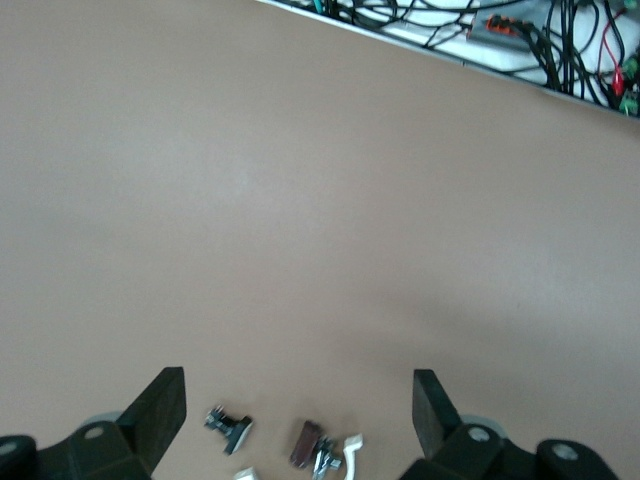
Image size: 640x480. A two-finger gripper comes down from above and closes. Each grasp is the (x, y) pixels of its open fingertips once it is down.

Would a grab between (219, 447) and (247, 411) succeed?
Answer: Yes

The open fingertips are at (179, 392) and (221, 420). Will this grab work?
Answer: No

